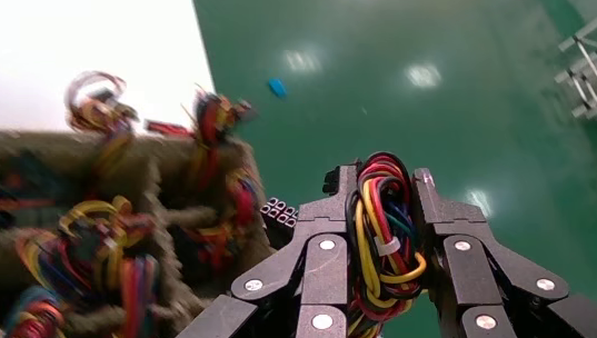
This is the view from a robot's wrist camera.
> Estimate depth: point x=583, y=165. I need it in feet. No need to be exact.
11 feet
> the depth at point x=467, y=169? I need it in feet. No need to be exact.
8 feet
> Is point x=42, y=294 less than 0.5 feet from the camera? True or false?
false
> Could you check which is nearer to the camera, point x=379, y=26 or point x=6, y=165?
point x=6, y=165
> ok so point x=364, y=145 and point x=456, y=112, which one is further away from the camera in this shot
point x=456, y=112
